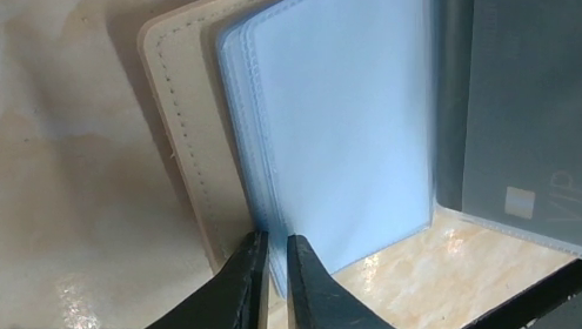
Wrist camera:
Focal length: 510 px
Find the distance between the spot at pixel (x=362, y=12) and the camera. 128 mm
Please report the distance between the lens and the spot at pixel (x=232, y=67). 115 mm
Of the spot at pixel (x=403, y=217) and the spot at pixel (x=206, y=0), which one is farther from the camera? the spot at pixel (x=403, y=217)
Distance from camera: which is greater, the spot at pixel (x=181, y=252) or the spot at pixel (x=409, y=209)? the spot at pixel (x=409, y=209)
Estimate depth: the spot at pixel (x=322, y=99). 132 mm
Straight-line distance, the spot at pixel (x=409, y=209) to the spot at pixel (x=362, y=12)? 72 mm
